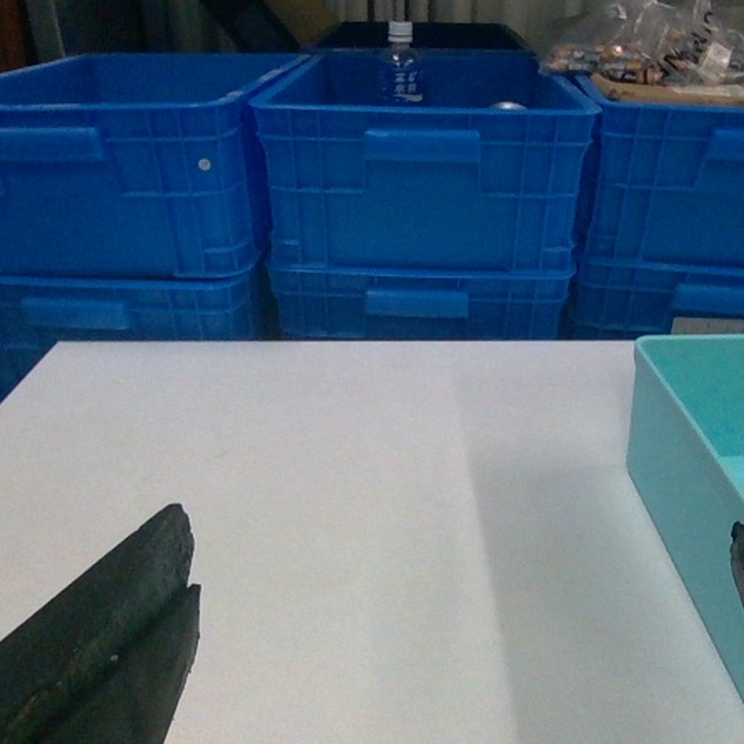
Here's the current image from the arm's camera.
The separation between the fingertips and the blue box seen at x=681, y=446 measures 31.3 centimetres.
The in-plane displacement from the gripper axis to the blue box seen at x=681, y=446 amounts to 14.1 centimetres to the right and 16.2 centimetres down.
